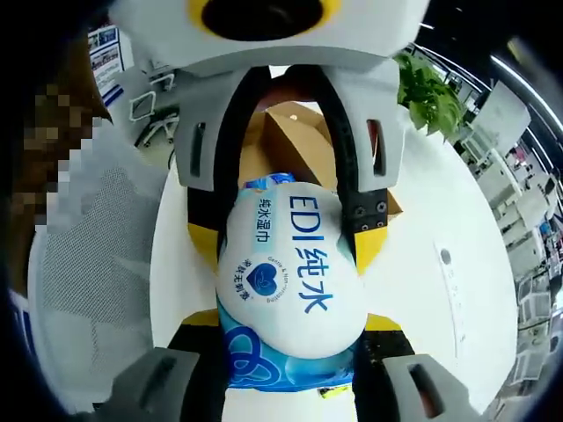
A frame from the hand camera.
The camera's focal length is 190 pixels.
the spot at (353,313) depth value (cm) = 7.5
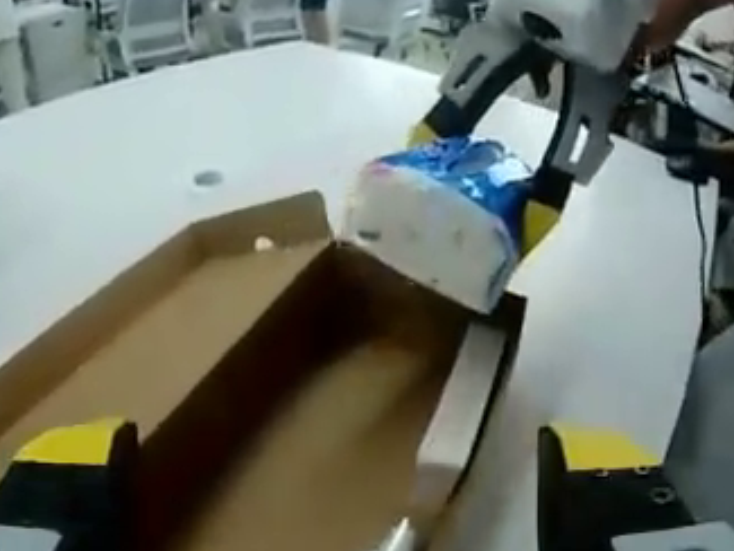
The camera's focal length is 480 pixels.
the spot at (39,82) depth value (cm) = 229.7
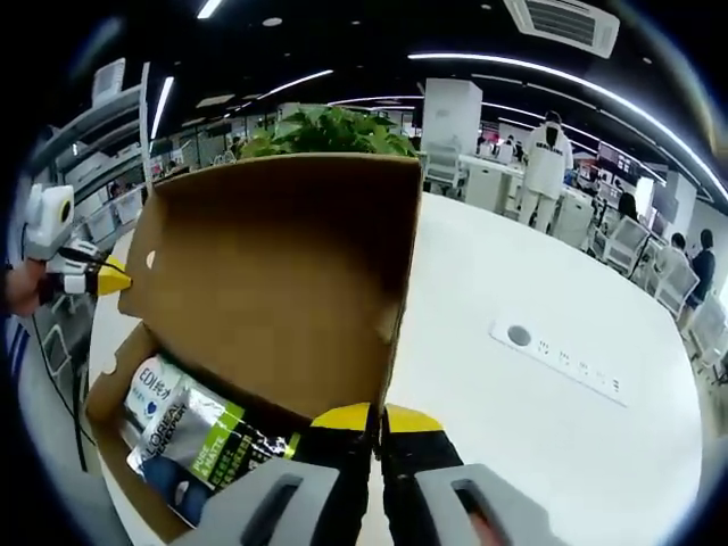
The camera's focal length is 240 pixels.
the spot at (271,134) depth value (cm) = 38.4
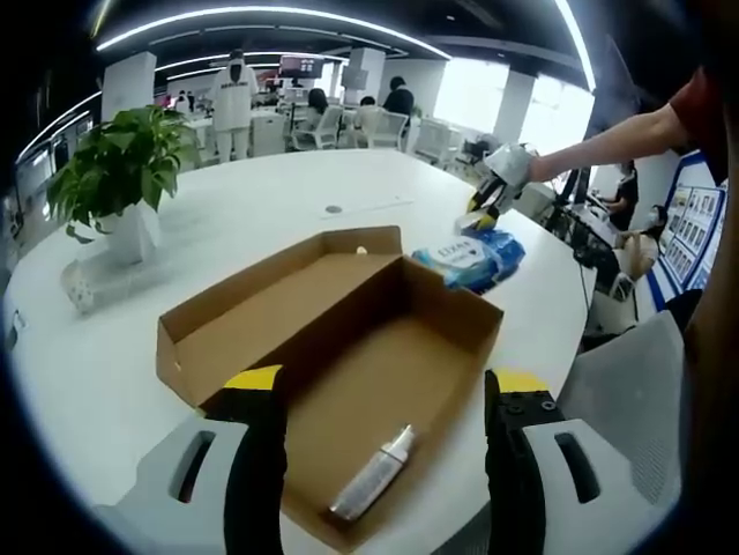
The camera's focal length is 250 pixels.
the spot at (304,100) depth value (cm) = 263.5
